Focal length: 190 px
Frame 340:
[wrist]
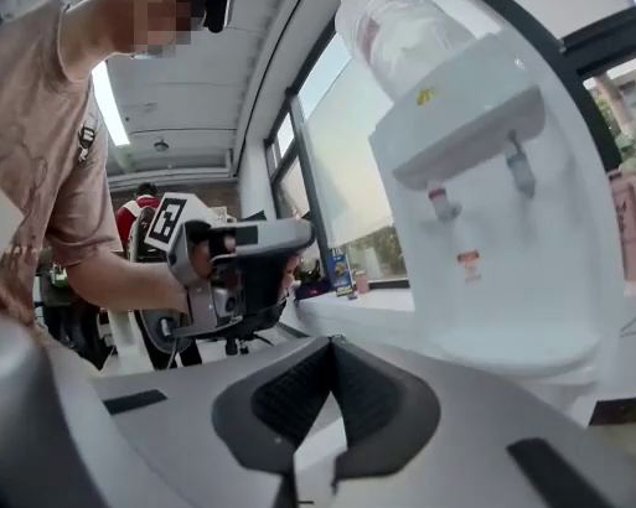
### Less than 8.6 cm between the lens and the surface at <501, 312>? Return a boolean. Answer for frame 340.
false

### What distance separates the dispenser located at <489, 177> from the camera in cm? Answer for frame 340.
about 18.3 cm

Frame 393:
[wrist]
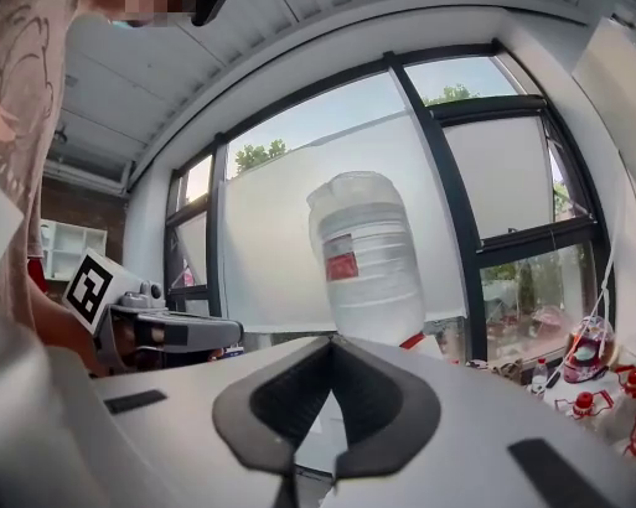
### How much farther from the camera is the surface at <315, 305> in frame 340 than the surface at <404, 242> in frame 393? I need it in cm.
87.0 cm

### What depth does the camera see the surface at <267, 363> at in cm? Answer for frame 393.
about 8.0 cm

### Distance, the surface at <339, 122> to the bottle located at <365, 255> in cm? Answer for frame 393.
about 115.2 cm

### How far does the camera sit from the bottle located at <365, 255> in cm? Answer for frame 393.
about 39.8 cm

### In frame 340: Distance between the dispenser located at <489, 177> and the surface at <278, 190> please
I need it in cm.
about 241.2 cm

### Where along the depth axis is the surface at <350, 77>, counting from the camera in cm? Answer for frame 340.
about 100.6 cm

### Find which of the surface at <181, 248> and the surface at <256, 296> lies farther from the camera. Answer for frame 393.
the surface at <181, 248>

